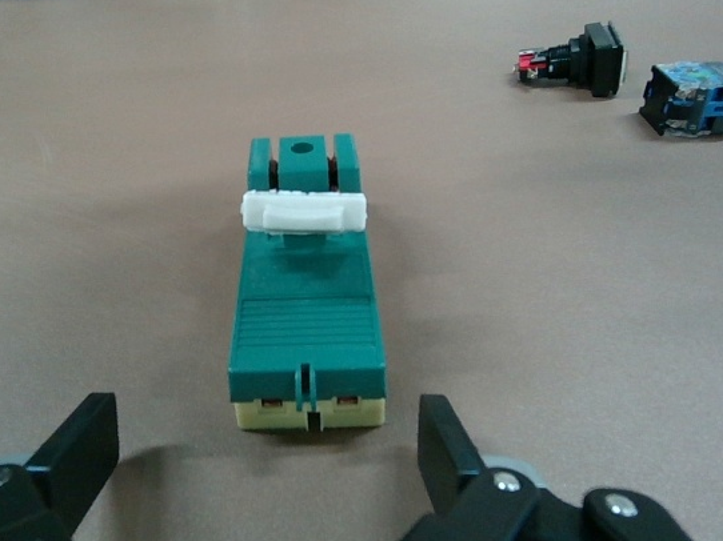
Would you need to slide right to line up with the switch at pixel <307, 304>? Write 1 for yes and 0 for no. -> 1
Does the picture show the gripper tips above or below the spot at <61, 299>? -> below
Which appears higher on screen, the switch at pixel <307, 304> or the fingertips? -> the switch at pixel <307, 304>
